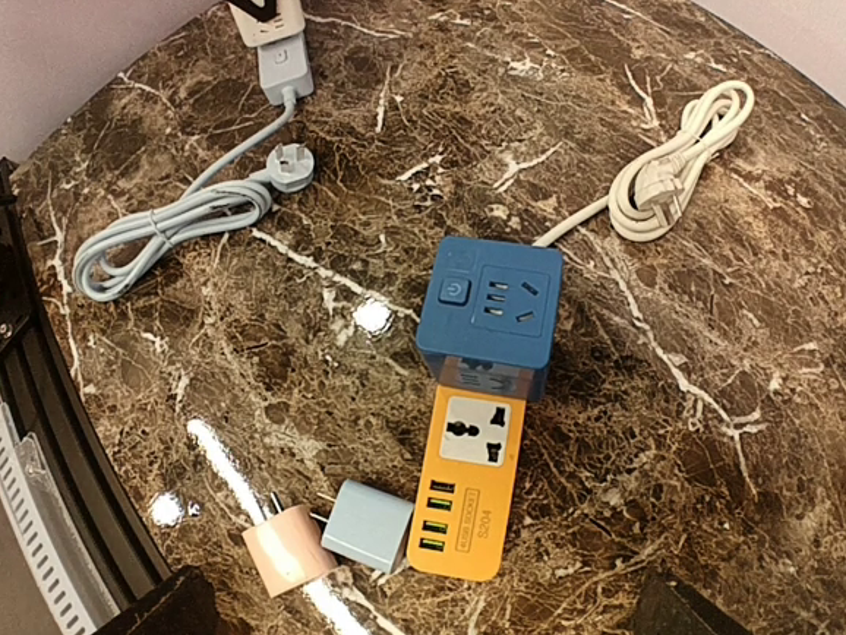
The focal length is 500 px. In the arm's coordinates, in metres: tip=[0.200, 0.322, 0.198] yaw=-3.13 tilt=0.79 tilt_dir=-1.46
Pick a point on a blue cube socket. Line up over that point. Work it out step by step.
Blue cube socket: pixel (492, 296)
Where the gripper would land: (458, 554)
Error right in the picture: about 0.019 m
Error up in the picture: about 0.114 m
Picture right, in the arm's axes = (cos(yaw), sin(yaw)) = (cos(-3.13), sin(-3.13)) = (-1.000, -0.012)
Picture up, in the arm's axes = (-sin(yaw), cos(yaw)) = (0.012, -1.000)
Move = error right * picture right + error up * picture up = 0.019 * (-1.000, -0.012) + 0.114 * (0.012, -1.000) = (-0.018, -0.114) m
New position = tip + move = (0.200, 0.322) + (-0.018, -0.114) = (0.182, 0.208) m
Length of the move = sqrt((-0.018)^2 + (-0.114)^2) = 0.115 m
Lined up already (within 0.02 m)? 0.115 >= 0.02, so no
